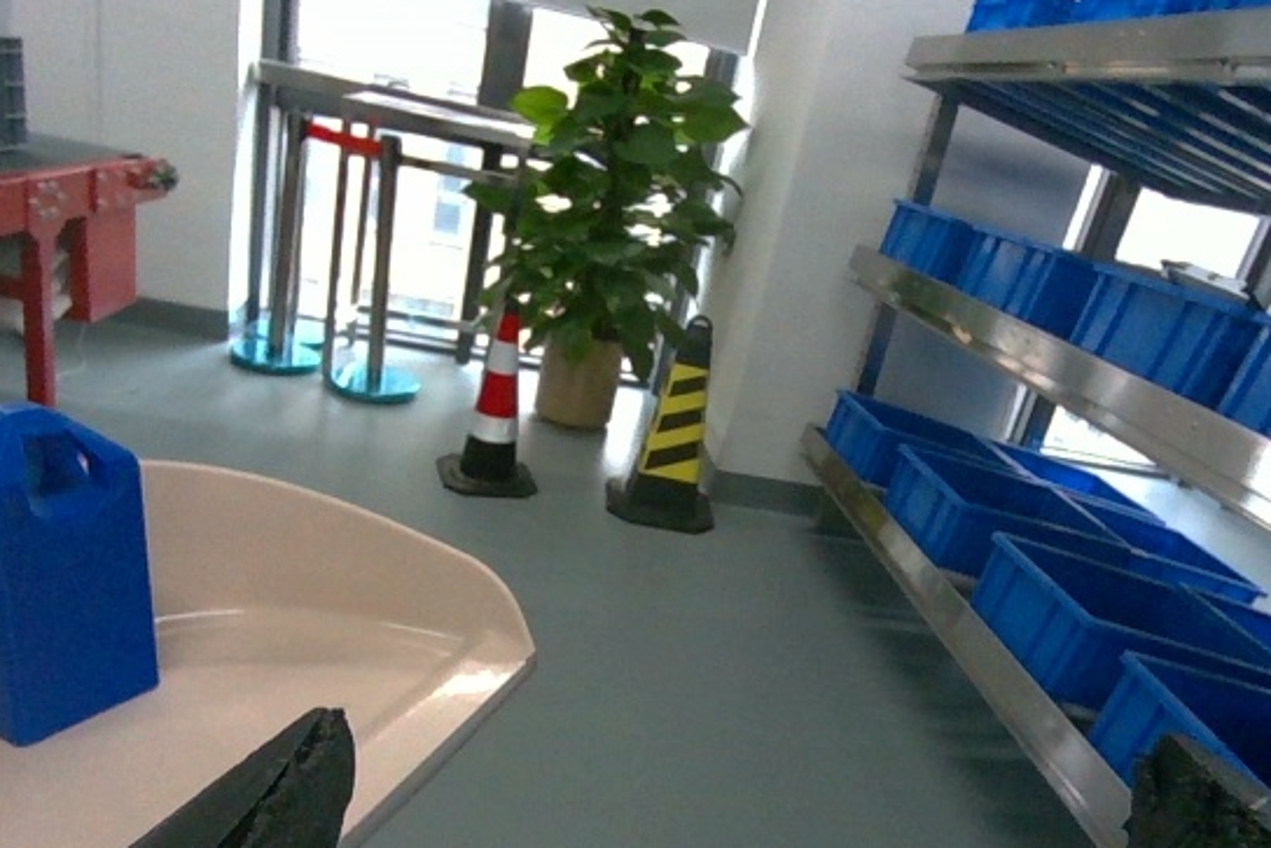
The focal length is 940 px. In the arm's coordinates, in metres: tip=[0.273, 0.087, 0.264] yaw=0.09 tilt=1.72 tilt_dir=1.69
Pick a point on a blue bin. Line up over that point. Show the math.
Blue bin: at (29, 543)
Going straight down, the gripper lands: below the picture
Gap right in the picture ≈ -0.171 m
Gap up in the picture ≈ 0.148 m
Picture right, in the arm's axes = (cos(yaw), sin(yaw)) = (cos(0.09), sin(0.09)) = (0.996, 0.090)
Picture up, in the arm's axes = (-sin(yaw), cos(yaw)) = (-0.090, 0.996)
Move = gap right × picture right + gap up × picture up = -0.171 × (0.996, 0.090) + 0.148 × (-0.090, 0.996) = (-0.184, 0.132) m
Target = tip + move = (0.273, 0.087) + (-0.184, 0.132) = (0.089, 0.219) m
Distance to move = √((-0.184)² + 0.132²) = 0.226 m
Lined up before moving (within 0.02 m)? 0.226 ≥ 0.02, so no
